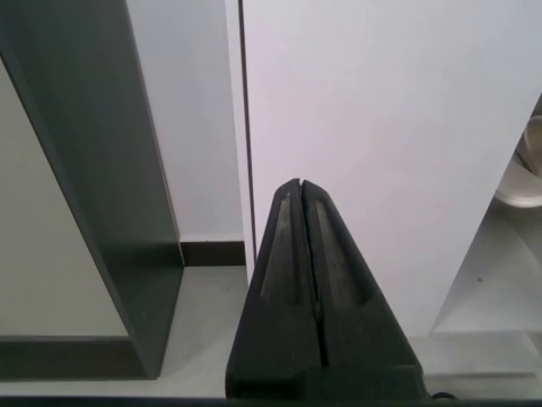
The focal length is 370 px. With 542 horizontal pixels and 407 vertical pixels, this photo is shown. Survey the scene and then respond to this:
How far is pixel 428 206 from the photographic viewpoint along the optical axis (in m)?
0.355

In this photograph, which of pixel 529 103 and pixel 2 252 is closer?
pixel 529 103

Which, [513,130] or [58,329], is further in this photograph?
[58,329]

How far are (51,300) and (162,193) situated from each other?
9.18 inches

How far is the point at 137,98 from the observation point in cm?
51.2

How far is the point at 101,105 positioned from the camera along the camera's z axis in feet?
1.336

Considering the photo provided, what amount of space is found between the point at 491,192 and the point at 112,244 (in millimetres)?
404

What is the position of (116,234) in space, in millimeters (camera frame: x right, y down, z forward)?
(-185, 37, 446)

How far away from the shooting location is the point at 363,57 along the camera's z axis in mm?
264

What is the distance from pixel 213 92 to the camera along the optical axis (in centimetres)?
54.4

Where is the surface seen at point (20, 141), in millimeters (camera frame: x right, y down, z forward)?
(-208, -51, 308)

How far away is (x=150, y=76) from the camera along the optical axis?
0.531m

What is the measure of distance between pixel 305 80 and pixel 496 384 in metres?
0.605

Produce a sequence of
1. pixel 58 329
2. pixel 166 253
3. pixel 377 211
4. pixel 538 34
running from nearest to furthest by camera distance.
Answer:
pixel 538 34 < pixel 377 211 < pixel 58 329 < pixel 166 253

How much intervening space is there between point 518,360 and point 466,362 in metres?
0.086

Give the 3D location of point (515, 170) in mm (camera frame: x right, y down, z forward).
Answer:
(292, -40, 445)

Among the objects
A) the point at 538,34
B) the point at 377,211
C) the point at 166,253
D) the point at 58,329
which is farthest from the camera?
the point at 166,253

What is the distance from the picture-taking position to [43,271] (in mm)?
417

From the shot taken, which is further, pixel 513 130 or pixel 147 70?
pixel 147 70

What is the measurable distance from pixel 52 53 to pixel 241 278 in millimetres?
536

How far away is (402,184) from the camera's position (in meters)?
0.337

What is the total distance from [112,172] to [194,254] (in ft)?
1.165

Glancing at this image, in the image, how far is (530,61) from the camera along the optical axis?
268 millimetres
